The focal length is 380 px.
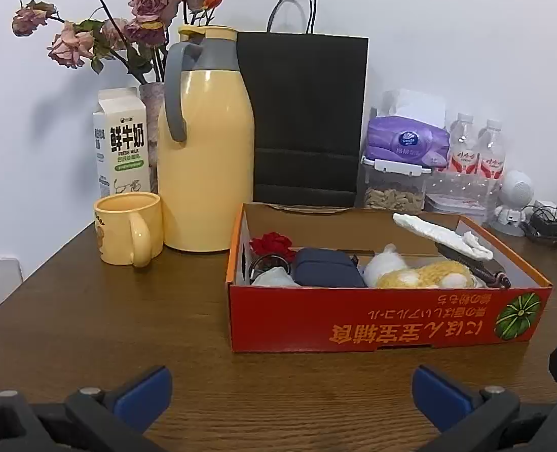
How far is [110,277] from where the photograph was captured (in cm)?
44.6

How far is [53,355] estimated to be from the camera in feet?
0.982

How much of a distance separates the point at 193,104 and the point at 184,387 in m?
0.340

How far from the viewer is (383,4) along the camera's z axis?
0.622 metres

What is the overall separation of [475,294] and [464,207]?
0.356m

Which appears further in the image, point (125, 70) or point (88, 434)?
point (125, 70)

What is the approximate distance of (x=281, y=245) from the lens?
47.6 centimetres

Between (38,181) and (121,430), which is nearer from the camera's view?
(121,430)

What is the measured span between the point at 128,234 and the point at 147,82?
11.75 inches

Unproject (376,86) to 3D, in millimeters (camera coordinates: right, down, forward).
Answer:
(184, -274, 679)

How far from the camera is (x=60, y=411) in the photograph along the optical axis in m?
0.078

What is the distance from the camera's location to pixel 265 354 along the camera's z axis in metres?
0.323

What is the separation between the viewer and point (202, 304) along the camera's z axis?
1.302ft

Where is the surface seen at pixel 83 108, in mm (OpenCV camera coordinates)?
(-414, -264, 708)

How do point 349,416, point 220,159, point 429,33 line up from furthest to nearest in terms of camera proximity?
point 429,33, point 220,159, point 349,416

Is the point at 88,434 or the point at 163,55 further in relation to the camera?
the point at 163,55

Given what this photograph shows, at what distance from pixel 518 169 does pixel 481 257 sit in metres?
0.542

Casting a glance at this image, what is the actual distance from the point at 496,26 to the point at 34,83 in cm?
100.2

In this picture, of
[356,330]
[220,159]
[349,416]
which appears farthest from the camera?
[220,159]

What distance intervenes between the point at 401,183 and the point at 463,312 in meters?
0.330

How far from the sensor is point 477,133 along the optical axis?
0.691 meters

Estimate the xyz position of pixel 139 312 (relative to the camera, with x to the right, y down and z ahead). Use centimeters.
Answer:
(-14.9, 8.9, 37.7)

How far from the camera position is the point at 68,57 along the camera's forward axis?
0.453 m
